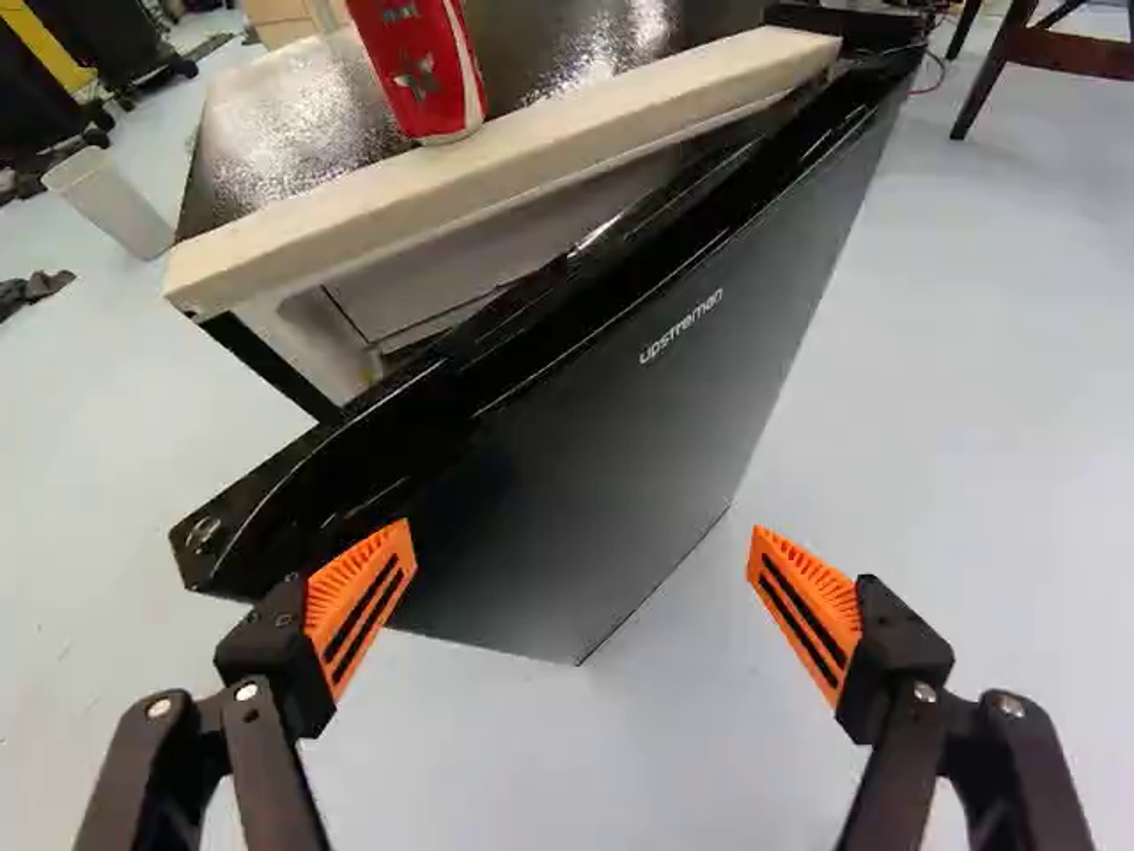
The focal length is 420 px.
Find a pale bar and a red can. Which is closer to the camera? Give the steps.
Pale bar: at (532, 158), depth ≈ 24.6 cm
Red can: at (422, 68), depth ≈ 22.3 cm
Depths: 22.3 < 24.6
Answer: red can
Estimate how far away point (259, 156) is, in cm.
29.0
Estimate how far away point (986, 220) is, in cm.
125.6
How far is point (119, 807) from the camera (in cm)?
7.7
